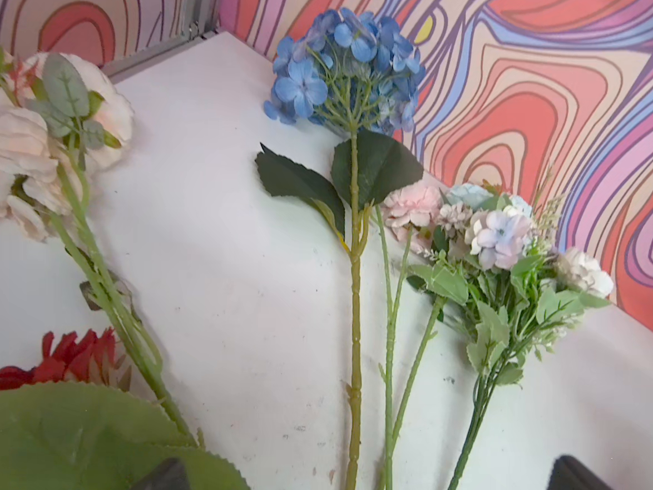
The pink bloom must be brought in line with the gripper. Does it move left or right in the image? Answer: Left
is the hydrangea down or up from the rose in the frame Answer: Up
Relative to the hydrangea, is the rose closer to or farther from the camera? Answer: Closer
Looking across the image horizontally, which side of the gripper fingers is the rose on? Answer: Left
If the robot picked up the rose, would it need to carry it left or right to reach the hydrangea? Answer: Right
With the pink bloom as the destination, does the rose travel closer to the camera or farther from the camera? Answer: Farther
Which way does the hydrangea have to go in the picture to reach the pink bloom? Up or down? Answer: Down
